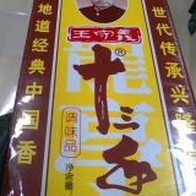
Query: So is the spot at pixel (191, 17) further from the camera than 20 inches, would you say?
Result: no
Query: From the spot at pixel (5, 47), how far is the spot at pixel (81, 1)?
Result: approximately 7.1 inches
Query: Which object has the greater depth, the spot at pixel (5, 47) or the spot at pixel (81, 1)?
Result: the spot at pixel (5, 47)
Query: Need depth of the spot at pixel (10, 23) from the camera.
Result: approximately 9.2 inches
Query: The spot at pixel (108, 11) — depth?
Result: approximately 4.2 inches
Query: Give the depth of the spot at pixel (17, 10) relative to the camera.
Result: approximately 12.0 inches
